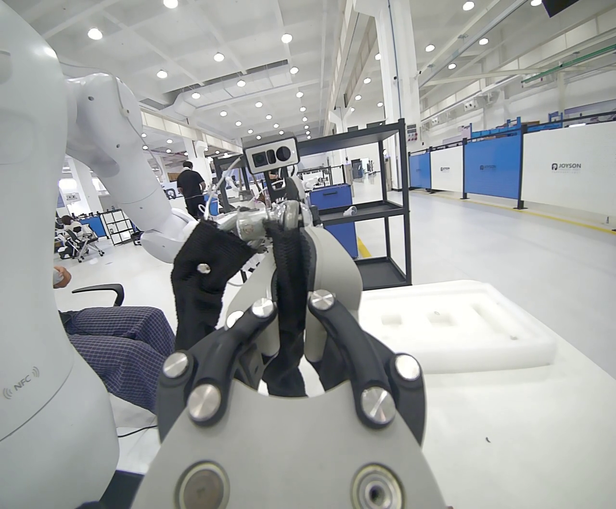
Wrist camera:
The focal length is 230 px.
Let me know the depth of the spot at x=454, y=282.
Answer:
53 cm
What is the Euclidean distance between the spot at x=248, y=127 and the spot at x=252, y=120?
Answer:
22 cm
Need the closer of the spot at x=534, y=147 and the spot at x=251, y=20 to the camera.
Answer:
The spot at x=534, y=147
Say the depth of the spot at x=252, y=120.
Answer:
632 cm
